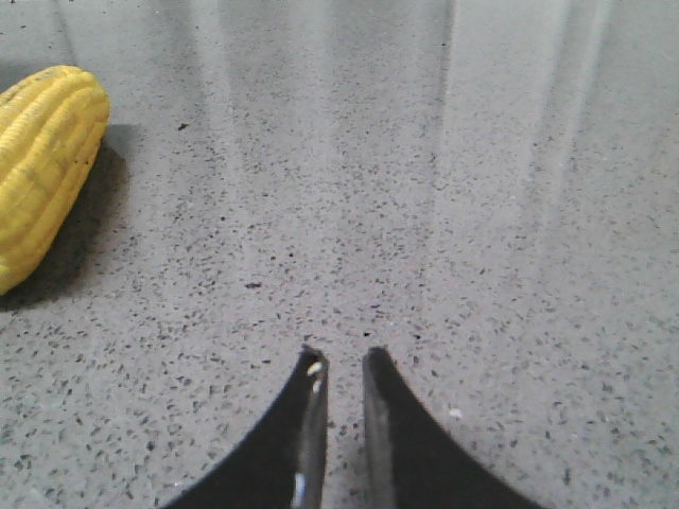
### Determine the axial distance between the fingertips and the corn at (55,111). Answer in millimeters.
approx. 140 mm

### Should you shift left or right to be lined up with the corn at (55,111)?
left

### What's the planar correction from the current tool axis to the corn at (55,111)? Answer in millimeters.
left: 125 mm, up: 44 mm

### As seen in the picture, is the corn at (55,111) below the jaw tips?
no

